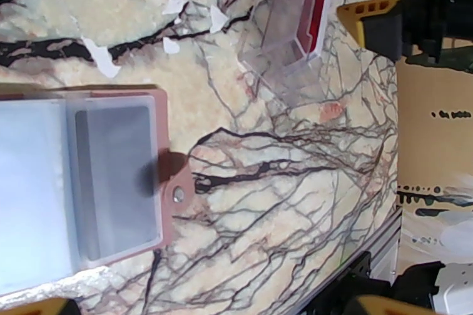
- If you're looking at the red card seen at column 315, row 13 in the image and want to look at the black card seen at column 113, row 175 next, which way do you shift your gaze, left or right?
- Left
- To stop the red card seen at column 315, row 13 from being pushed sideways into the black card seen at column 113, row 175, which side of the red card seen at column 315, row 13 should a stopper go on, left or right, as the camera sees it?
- Left
